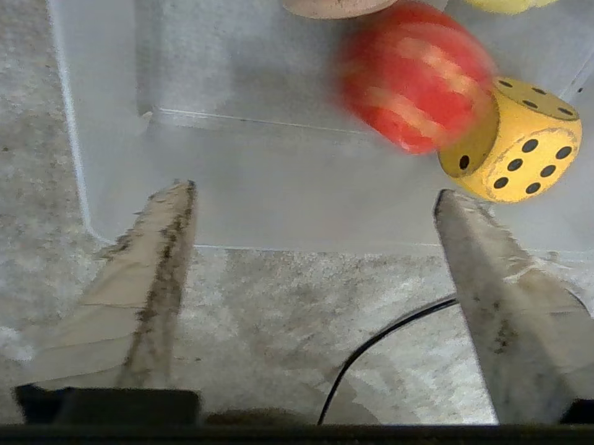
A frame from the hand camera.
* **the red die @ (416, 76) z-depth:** 16 cm
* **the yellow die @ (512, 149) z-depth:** 19 cm
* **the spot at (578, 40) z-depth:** 21 cm
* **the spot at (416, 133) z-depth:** 17 cm
